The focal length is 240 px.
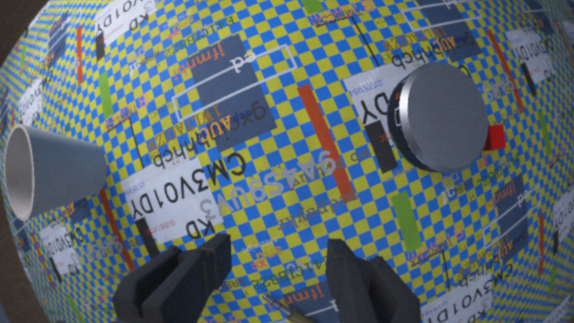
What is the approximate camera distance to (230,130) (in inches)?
7.39

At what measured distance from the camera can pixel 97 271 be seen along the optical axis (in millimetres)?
201

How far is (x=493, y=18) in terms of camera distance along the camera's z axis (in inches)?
6.61

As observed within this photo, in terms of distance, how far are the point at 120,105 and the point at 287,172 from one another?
6.99 inches

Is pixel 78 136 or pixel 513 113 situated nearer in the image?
pixel 513 113

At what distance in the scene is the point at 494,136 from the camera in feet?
0.498

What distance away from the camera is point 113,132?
19.6cm

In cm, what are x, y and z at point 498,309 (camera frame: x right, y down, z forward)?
(26.0, 18.3, 17.1)

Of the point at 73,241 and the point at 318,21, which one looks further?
the point at 73,241

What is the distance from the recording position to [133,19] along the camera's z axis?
0.637 feet

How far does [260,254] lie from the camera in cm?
18.8

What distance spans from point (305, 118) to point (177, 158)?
0.372 ft

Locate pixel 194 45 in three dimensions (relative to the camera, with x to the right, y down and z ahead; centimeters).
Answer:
(-8.3, -10.5, 18.9)

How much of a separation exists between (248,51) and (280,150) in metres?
0.089

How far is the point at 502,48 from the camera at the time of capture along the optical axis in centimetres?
16.8

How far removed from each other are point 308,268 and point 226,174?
0.103 meters
